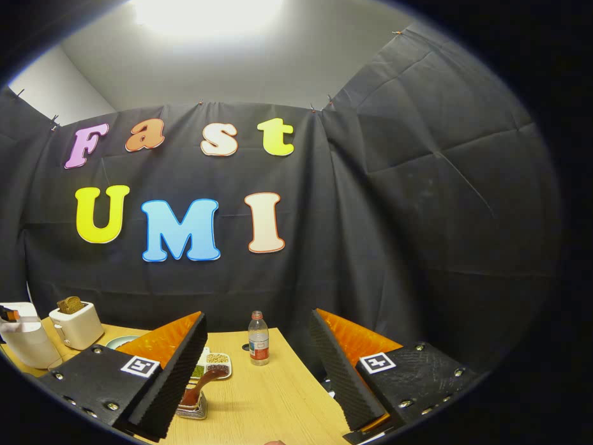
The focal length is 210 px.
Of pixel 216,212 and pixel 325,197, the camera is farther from pixel 325,197.
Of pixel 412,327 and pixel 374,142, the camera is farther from pixel 374,142.
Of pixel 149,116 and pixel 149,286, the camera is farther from pixel 149,116.
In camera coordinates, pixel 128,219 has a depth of 66.7 centimeters.
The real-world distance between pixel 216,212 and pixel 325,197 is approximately 50.5 centimeters.
